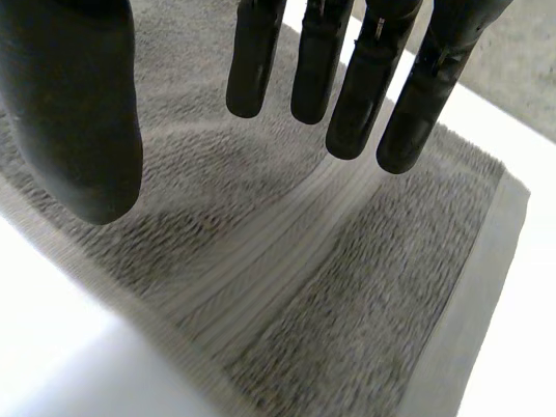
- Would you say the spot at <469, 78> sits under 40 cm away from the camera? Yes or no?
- no
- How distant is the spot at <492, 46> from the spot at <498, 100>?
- approx. 8 cm
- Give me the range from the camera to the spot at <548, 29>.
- approx. 54 cm
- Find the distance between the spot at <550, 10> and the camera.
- approx. 53 cm
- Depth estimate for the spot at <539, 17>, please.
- approx. 54 cm
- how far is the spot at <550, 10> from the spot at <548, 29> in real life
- approx. 2 cm
